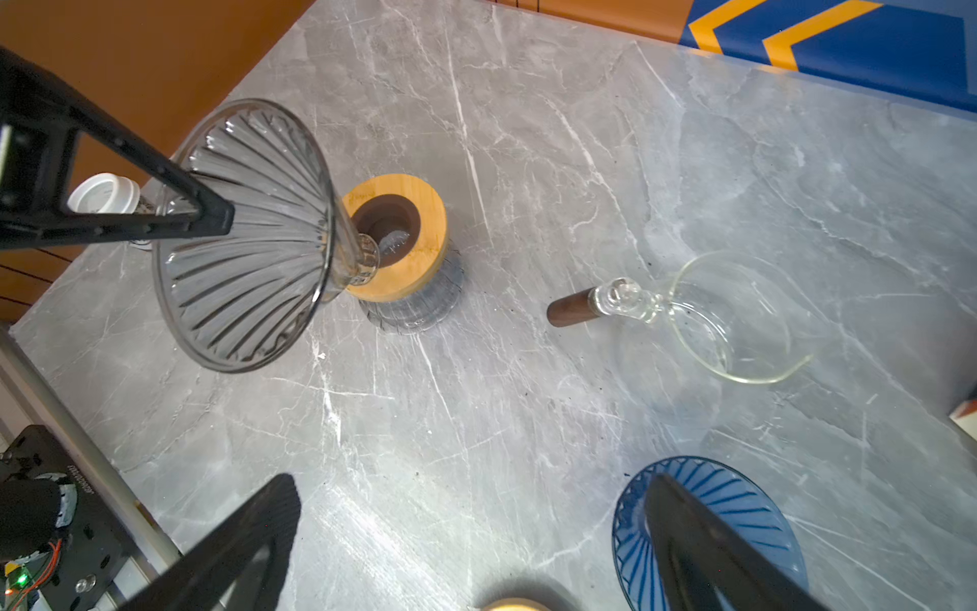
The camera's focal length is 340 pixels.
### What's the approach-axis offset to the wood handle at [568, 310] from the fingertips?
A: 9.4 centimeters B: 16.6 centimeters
B

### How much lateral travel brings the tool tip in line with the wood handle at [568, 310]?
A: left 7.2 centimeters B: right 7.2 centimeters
B

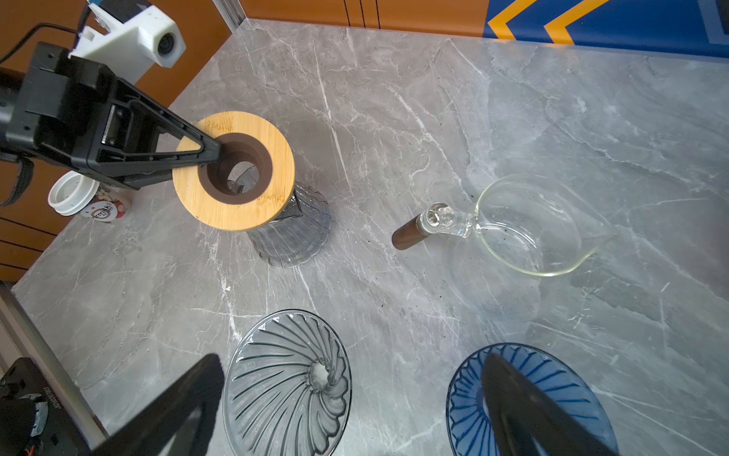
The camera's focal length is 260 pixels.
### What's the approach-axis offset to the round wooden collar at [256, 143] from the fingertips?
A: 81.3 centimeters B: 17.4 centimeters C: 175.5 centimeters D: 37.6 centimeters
B

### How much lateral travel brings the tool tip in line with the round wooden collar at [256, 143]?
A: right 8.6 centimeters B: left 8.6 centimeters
B

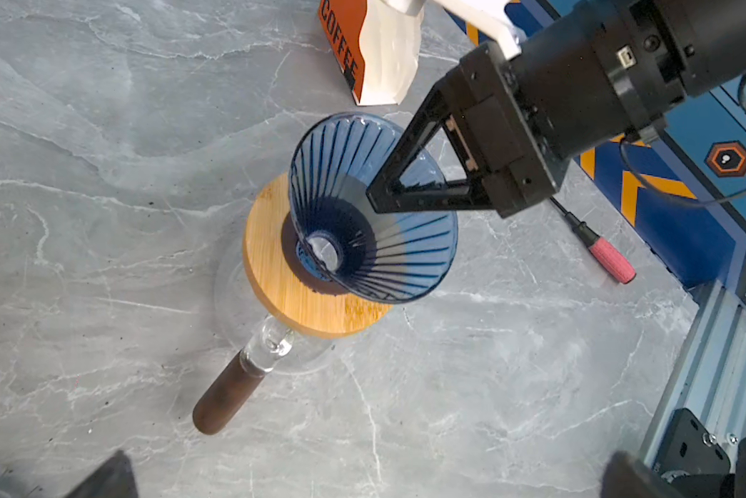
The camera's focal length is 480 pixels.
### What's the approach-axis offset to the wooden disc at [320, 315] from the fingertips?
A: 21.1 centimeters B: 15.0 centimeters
B

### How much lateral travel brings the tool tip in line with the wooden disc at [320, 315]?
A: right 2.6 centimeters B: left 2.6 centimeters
B

